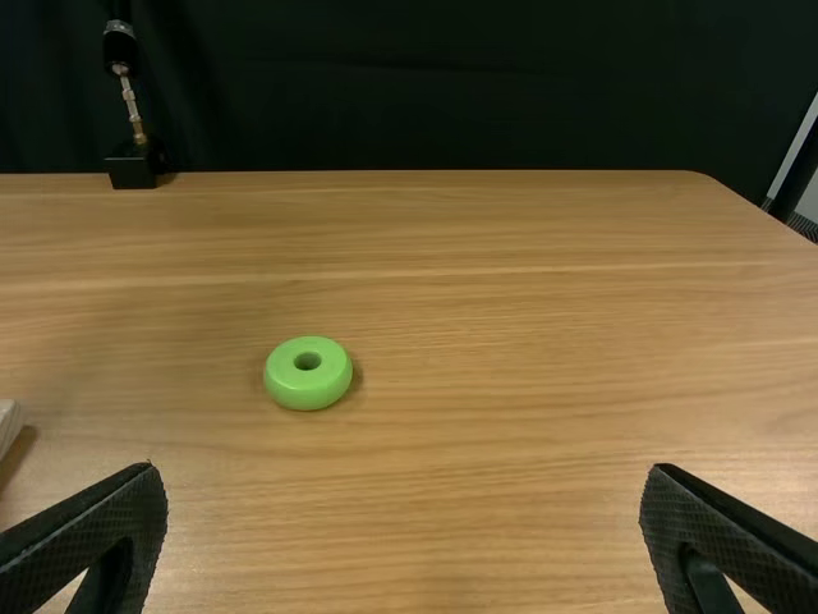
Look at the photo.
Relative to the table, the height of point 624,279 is 0 cm.
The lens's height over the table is 23 cm.
